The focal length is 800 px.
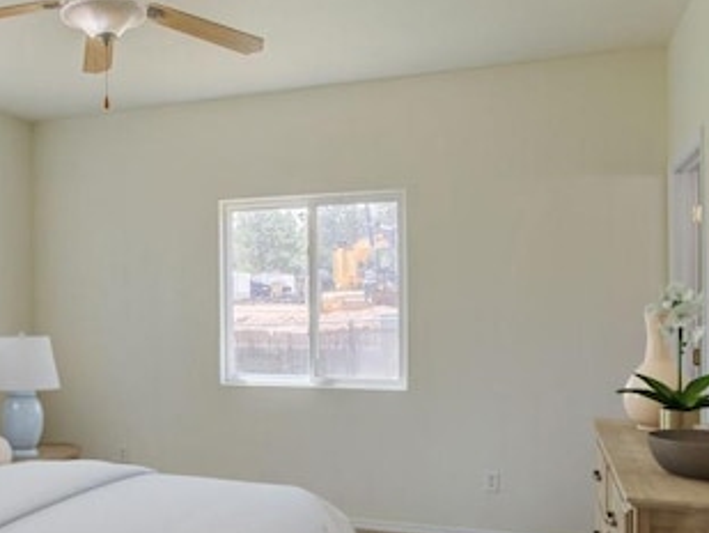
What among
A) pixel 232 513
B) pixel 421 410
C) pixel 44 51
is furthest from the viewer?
pixel 421 410

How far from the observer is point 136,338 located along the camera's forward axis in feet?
17.5

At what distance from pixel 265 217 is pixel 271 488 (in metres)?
2.24

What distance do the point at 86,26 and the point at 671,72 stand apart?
3082mm

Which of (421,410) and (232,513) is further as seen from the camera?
(421,410)

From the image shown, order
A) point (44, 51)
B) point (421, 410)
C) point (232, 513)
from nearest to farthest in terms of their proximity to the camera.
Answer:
point (232, 513), point (44, 51), point (421, 410)

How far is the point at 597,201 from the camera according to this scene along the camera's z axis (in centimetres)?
473

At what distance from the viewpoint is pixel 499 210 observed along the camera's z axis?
191 inches

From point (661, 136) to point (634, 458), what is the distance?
101 inches

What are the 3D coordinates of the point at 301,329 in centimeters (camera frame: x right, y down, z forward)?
(-35, 41, 518)

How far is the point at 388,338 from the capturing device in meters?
5.00

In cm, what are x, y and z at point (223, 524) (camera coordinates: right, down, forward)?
(-47, 93, 279)

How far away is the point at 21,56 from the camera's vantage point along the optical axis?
4.18 meters

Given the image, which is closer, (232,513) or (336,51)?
(232,513)

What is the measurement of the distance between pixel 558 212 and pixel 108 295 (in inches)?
114

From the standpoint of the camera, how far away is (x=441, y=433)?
4827 mm

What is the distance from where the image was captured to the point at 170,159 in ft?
17.6

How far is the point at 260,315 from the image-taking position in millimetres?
5255

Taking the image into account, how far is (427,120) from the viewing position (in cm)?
496

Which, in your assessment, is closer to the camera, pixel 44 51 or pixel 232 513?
pixel 232 513

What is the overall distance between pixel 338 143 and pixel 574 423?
7.01 ft

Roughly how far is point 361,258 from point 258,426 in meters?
1.26

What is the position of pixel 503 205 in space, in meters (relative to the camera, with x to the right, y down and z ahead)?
(0.82, -0.33, 4.85)
